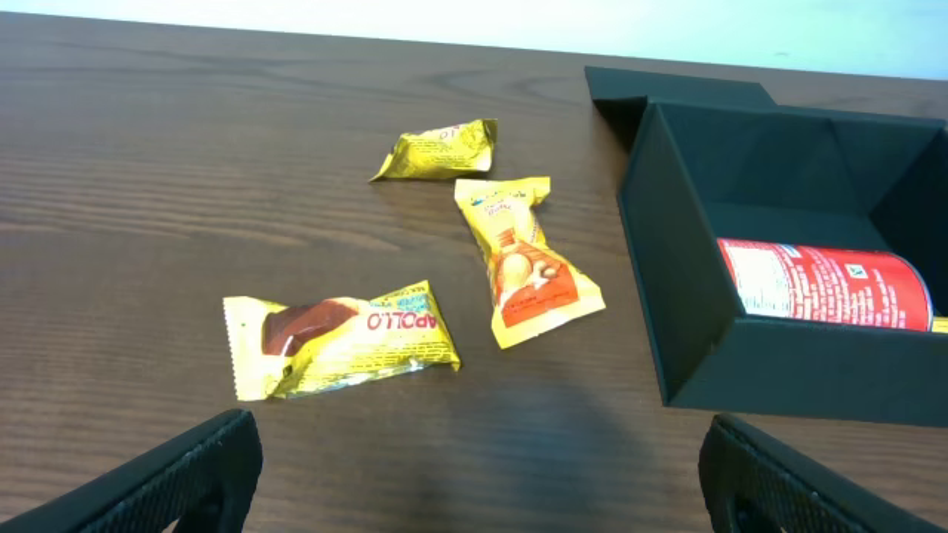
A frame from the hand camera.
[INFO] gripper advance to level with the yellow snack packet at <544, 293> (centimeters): 16.9
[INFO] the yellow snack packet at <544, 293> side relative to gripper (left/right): right
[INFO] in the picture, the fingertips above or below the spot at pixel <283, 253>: below
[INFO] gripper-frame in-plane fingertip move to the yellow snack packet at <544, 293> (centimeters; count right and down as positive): (3.9, 6.2)
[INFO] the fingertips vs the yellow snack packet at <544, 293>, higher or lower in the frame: lower
